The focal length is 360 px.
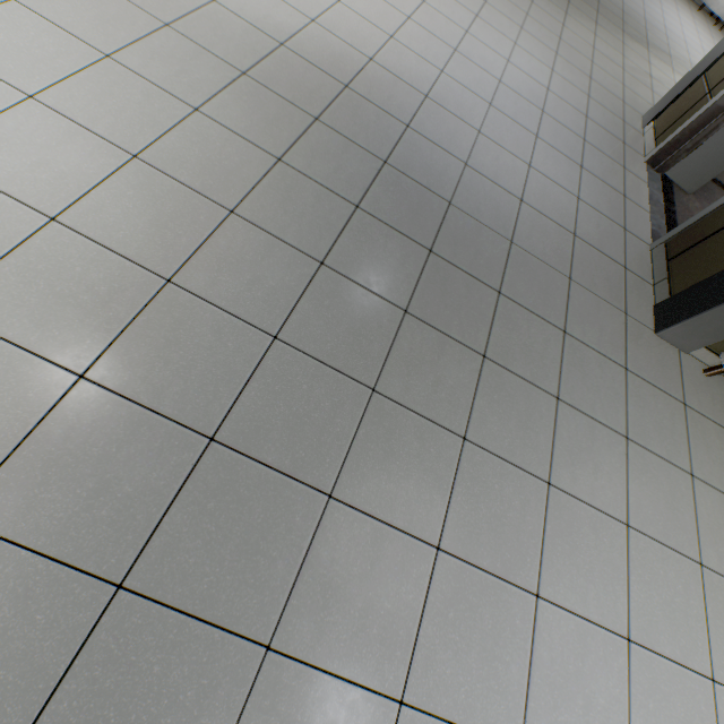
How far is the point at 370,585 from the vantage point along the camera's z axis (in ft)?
4.40

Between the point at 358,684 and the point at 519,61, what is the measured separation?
5175 millimetres

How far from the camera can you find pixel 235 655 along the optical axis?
1.13 meters

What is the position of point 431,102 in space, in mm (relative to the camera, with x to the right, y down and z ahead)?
(545, -2035, 2838)

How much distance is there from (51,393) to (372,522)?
48.8 inches

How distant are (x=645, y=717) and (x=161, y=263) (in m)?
2.78

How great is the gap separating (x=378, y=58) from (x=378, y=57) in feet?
0.06

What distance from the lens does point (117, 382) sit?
1319 millimetres

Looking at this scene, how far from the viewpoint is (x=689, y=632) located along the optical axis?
5.68ft

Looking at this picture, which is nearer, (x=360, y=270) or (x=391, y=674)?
(x=391, y=674)

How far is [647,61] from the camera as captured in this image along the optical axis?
540 centimetres

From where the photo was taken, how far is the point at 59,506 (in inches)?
44.5

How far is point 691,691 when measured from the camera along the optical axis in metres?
1.62

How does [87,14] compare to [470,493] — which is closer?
[470,493]

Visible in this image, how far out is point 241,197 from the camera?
6.04 feet

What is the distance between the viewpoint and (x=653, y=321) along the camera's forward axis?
2686mm

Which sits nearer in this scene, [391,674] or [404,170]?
[391,674]

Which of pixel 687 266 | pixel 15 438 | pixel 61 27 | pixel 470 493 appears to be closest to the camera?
pixel 15 438

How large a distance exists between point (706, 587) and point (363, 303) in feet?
7.55

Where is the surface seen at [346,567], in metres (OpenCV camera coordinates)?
(-0.06, 0.76, 1.34)

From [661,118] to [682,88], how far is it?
279mm

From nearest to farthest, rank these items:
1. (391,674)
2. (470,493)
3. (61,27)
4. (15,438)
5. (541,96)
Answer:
(15,438)
(391,674)
(470,493)
(61,27)
(541,96)

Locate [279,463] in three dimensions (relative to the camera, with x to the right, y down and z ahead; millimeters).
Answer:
(-317, 392, 1401)
